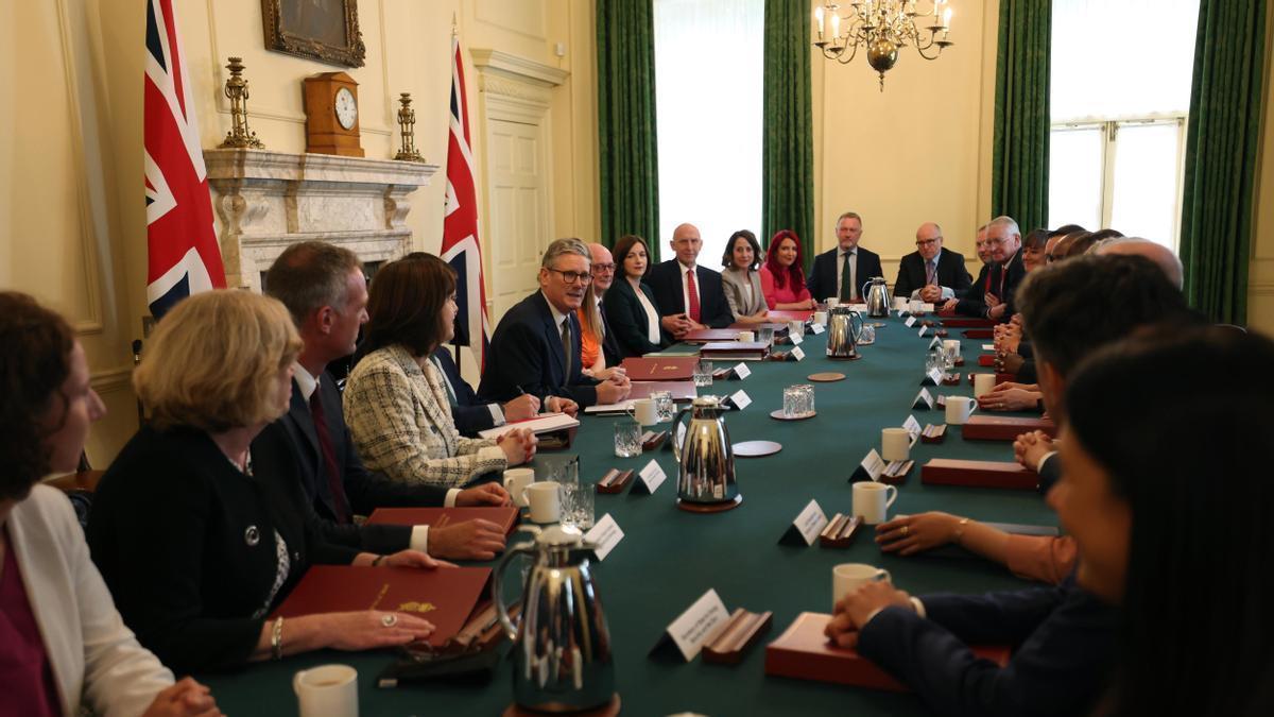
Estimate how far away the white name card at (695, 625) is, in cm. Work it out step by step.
Edges: (716, 591), (654, 659)
Real size ≈ 14.4 cm
Size in pixels = √((716 - 654)² + (659 - 591)²) = 92 px
Focal length ≈ 970 px
Distance = focal length × real size / size in pixels = 970 × 14.4 / 92 = 151.8 cm
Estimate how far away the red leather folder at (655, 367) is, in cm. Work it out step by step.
Edges: (621, 365), (696, 365)
Real size ≈ 32.5 cm
Size in pixels = 696 - 621 = 75 px
Distance = focal length × real size / size in pixels = 970 × 32.5 / 75 = 420.3 cm
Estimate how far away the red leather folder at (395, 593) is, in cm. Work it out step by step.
Edges: (279, 606), (477, 605)
Real size ≈ 35.4 cm
Size in pixels = √((477 - 279)² + (606 - 605)²) = 198 px
Distance = focal length × real size / size in pixels = 970 × 35.4 / 198 = 173.4 cm
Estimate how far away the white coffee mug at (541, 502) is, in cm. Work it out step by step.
Edges: (543, 481), (543, 524)
Real size ≈ 9.7 cm
Size in pixels = 524 - 481 = 43 px
Distance = focal length × real size / size in pixels = 970 × 9.7 / 43 = 218.8 cm
